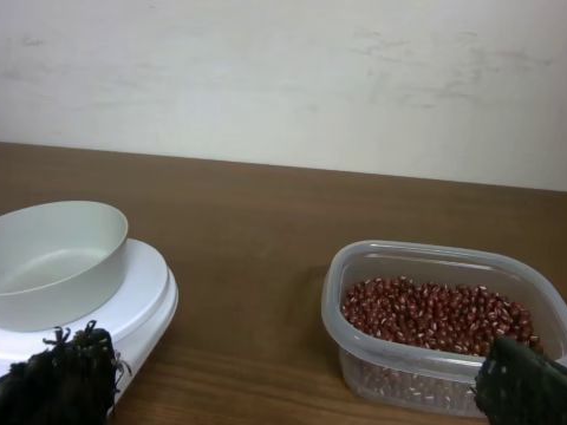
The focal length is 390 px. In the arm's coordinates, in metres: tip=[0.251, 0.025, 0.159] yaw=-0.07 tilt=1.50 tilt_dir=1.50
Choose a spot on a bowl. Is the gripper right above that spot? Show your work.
Bowl: pixel (32, 267)
Where the gripper would land: below the image
Gap right in the image ~ -0.227 m
Gap up in the image ~ 0.190 m
Image right, in the arm's axes = (cos(yaw), sin(yaw)) = (cos(-0.07), sin(-0.07)) = (0.998, -0.070)
Image up, in the arm's axes = (-sin(yaw), cos(yaw)) = (0.070, 0.998)
Move = gap right * image right + gap up * image up = -0.227 * (0.998, -0.070) + 0.190 * (0.070, 0.998) = (-0.213, 0.206) m
Target = tip + move = (0.251, 0.025) + (-0.213, 0.206) = (0.038, 0.231) m
Length of the move = sqrt((-0.213)**2 + 0.206**2) = 0.296 m
Lined up (within 0.02 m)? 0.296 >= 0.02, so no
